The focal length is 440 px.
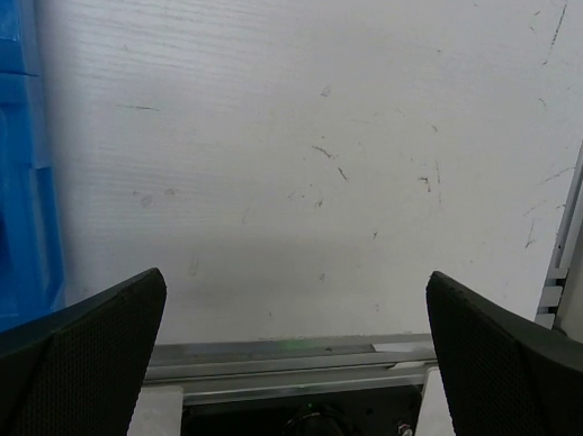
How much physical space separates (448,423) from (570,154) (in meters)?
0.261

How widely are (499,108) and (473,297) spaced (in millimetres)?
261

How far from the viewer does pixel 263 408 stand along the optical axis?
33.3cm

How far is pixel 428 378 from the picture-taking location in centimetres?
37.2

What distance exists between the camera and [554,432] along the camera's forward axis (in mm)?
68

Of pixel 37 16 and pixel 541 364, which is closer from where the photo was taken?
pixel 541 364

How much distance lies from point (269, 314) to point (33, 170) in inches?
6.97

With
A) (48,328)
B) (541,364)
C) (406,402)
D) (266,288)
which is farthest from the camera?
(406,402)

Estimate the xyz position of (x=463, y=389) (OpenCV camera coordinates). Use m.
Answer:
(0.045, 0.045, 0.110)

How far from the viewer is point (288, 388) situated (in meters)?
0.338

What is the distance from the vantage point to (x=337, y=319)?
0.336 m

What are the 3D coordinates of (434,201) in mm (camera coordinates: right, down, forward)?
(110, -12, 333)

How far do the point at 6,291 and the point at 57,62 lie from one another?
0.446ft

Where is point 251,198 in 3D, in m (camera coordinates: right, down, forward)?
(-0.026, -0.013, 0.295)

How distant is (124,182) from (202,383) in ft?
0.507

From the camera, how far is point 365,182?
0.314 meters

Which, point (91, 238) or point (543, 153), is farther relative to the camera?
point (543, 153)

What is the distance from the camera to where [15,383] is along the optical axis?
78 millimetres

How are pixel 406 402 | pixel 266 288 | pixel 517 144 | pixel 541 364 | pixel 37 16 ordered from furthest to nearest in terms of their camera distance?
pixel 406 402
pixel 517 144
pixel 266 288
pixel 37 16
pixel 541 364

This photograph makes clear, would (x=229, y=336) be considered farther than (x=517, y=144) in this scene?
No

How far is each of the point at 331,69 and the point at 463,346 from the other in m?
0.220

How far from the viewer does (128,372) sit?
0.123 metres

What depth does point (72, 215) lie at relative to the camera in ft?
0.881
